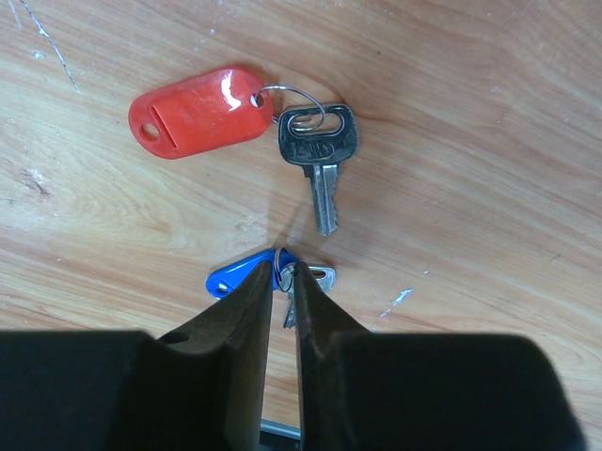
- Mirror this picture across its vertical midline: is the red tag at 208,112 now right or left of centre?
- Right
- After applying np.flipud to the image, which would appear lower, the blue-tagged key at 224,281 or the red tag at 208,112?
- The red tag
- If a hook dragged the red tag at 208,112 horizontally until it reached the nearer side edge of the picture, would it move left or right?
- Left
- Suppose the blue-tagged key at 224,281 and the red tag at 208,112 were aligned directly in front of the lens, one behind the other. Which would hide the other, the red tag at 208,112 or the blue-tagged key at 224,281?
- The red tag
